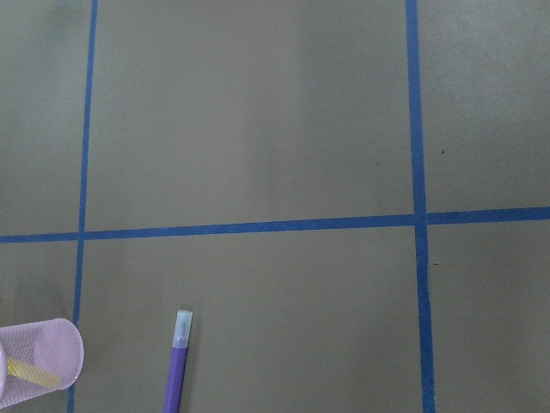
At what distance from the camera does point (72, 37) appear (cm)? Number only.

54.0

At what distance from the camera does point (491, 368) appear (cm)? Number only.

30.9

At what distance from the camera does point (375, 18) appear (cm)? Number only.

37.9

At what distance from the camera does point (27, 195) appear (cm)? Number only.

53.4

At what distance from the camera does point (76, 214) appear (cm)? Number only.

49.6

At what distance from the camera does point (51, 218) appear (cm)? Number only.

51.2

